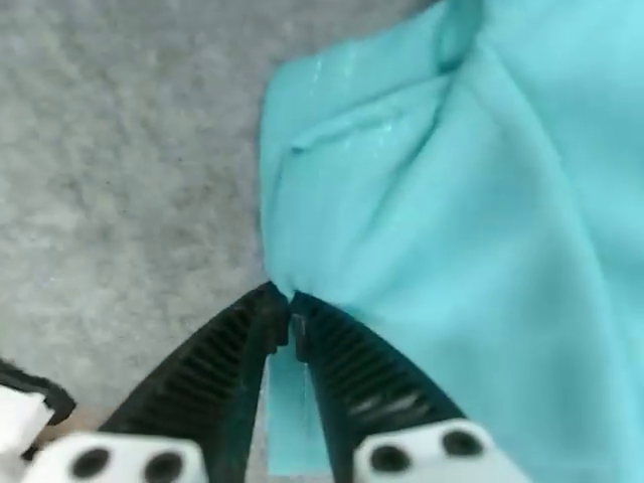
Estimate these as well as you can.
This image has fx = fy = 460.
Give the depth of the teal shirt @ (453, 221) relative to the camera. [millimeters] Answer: The teal shirt @ (453, 221) sits about 109 millimeters away.
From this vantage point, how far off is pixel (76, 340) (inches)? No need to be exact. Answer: I'd estimate 5 inches.
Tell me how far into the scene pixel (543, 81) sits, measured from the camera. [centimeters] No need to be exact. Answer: Estimated at 9 centimeters.
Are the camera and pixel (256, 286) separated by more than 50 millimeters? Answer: yes
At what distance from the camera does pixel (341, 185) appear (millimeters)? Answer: 105 millimeters.
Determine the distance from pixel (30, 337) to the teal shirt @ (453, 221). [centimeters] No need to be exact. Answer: 13 centimeters
